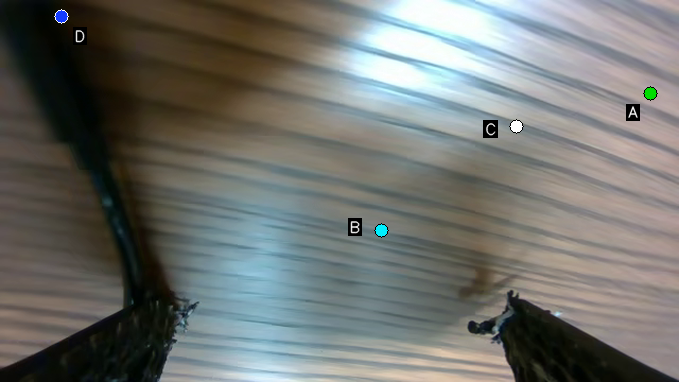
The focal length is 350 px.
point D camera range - 6 centimeters
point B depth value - 9 centimeters
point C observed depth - 8 centimeters
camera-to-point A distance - 8 centimeters
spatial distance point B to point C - 4 centimeters
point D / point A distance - 12 centimeters
